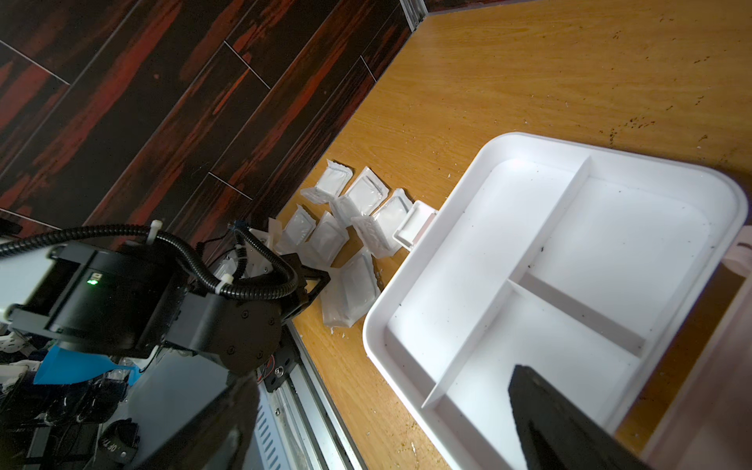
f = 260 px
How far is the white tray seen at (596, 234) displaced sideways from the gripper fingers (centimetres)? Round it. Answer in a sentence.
The side-to-side move that centers the gripper on the white tray seen at (596, 234) is 15 cm to the right.
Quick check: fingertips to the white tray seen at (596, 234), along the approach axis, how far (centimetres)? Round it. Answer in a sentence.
The along-axis distance from the fingertips to the white tray seen at (596, 234) works out to 10 cm.
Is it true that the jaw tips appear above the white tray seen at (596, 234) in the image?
No.
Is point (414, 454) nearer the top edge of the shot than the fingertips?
No.
